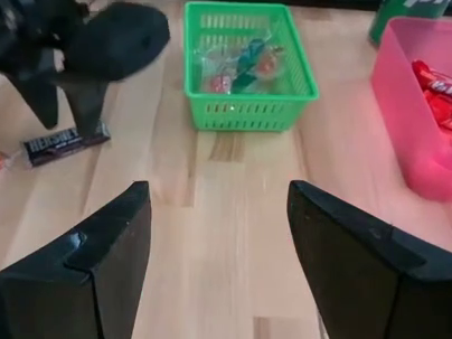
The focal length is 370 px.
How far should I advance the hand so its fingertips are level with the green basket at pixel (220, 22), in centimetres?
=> 33
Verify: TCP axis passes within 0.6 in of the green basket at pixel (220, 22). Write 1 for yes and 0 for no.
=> 0
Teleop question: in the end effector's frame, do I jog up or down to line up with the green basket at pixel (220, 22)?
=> up
